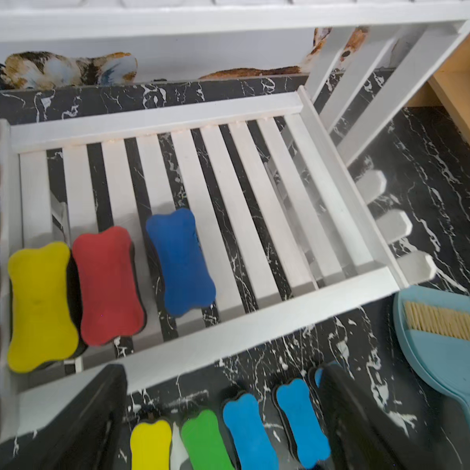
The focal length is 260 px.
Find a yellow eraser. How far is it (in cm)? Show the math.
Position in the image: (150, 436)
Opposite edges: (130, 444), (170, 444)
Size in pixels = 170 - 130 = 40 px
Physical size: about 3.8 cm
Distance from the camera = focal length * physical size / size in pixels = 260 * 3.8 / 40 = 24.7 cm
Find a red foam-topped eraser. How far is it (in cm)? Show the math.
Position in the image: (114, 315)
Opposite edges: (96, 234), (115, 337)
Size in pixels = sqrt((115 - 96)^2 + (337 - 234)^2) = 105 px
Physical size: about 6.6 cm
Distance from the camera = focal length * physical size / size in pixels = 260 * 6.6 / 105 = 16.3 cm
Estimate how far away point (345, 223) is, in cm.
23.7
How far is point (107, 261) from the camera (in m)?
0.176
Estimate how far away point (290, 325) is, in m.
0.188
